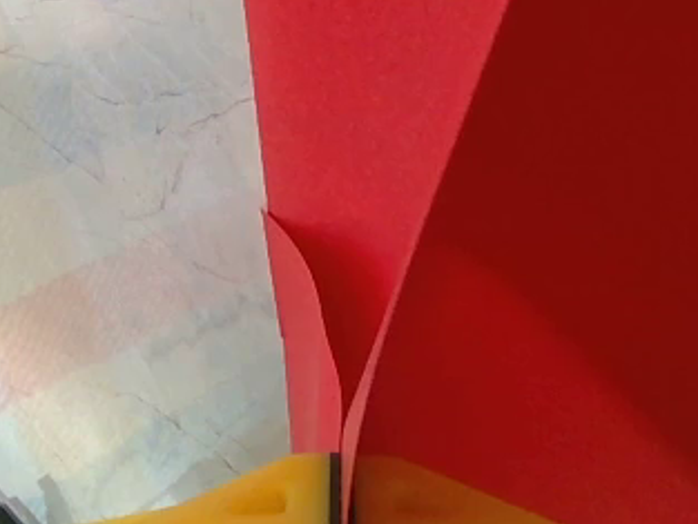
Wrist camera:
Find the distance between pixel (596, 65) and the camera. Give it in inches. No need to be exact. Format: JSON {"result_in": 3}
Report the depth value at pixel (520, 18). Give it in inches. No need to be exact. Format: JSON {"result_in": 3}
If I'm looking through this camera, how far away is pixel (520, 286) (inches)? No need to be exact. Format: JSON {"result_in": 4}
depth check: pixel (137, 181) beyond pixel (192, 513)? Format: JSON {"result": true}
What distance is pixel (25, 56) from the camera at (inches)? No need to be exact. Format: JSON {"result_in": 8}
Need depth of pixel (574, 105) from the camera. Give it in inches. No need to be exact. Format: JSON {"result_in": 3}
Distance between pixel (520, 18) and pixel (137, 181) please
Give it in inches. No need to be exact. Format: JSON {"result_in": 5}
